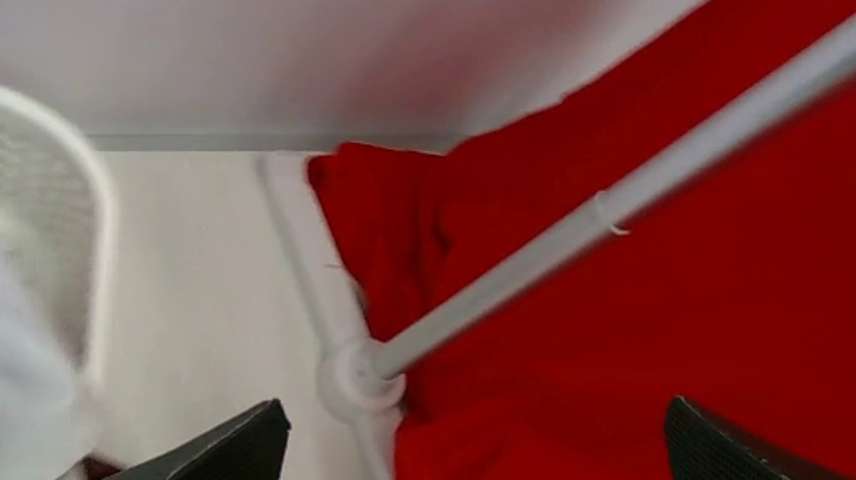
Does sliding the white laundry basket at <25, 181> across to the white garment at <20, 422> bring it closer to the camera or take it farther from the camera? Closer
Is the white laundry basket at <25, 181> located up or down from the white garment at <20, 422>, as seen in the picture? Up
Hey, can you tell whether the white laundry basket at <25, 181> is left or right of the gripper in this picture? Left
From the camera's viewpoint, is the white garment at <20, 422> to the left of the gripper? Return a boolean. True
